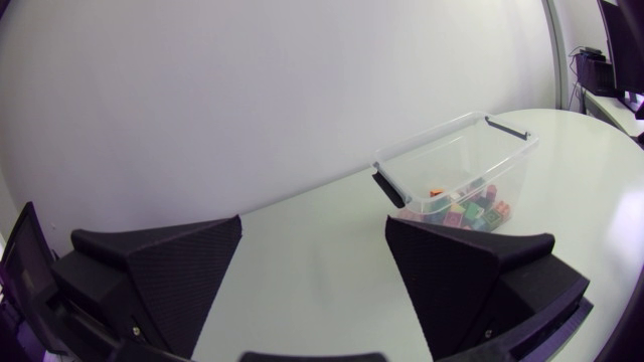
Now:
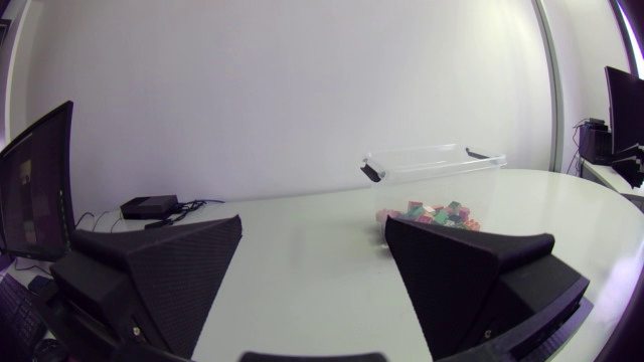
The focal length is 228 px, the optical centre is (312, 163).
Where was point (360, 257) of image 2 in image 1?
[390, 275]
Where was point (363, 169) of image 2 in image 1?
[374, 176]
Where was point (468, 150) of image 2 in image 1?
[488, 119]
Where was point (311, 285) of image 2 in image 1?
[346, 322]
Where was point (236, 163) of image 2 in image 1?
[225, 174]
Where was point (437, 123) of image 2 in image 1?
[437, 76]
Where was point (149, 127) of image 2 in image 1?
[122, 162]
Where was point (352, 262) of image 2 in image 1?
[383, 284]
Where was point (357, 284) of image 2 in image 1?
[394, 312]
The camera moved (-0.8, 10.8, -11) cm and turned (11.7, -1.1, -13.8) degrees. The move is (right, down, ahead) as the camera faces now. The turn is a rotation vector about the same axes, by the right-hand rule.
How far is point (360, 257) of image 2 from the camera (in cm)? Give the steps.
In image 1: (390, 275)
Lens distortion: too large to triangulate
Estimated depth ≈ 41.0 cm
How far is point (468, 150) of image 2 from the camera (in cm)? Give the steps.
In image 1: (488, 119)
Lens distortion: too large to triangulate
Estimated depth ≈ 46.8 cm
